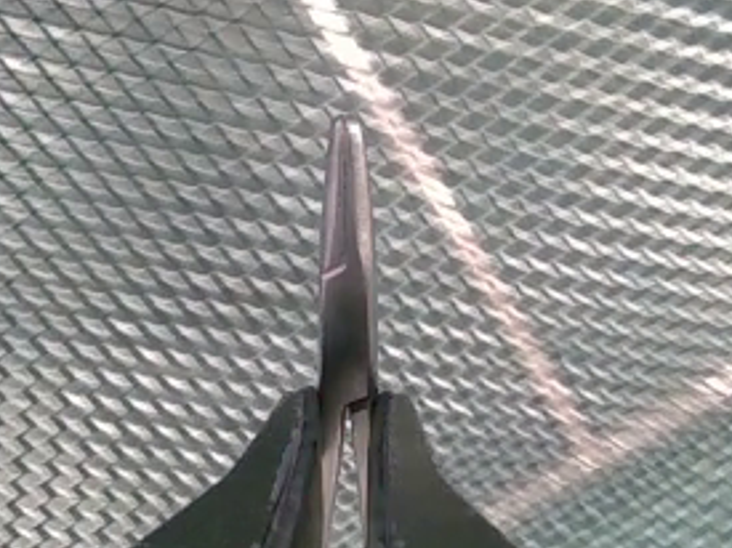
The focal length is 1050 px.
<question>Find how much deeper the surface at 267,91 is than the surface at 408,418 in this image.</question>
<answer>The surface at 267,91 sits 3.3 in further back.</answer>
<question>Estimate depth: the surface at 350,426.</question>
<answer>5.2 in, roughly.</answer>
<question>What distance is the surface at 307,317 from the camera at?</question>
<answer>I'd say 9.7 in.</answer>
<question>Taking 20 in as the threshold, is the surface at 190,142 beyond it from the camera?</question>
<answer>no</answer>
